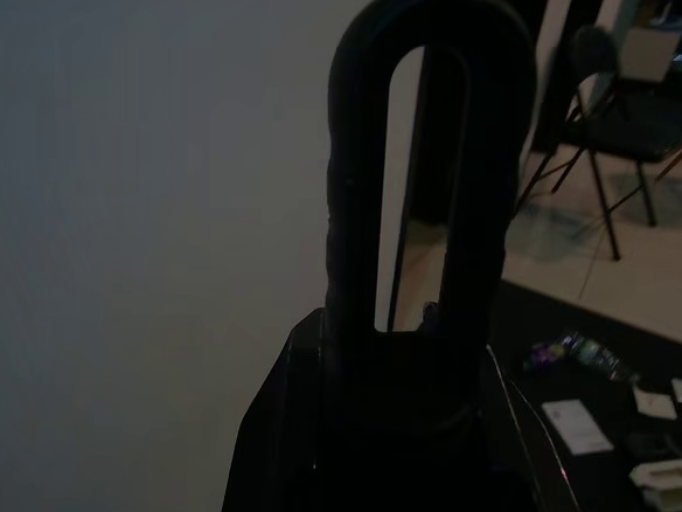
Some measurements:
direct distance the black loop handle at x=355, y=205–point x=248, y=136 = 41.4 centimetres
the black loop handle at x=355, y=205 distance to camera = 6.4 centimetres
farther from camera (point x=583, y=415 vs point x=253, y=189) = Point x=583, y=415
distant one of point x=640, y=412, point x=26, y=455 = Point x=640, y=412
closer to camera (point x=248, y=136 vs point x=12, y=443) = Point x=12, y=443
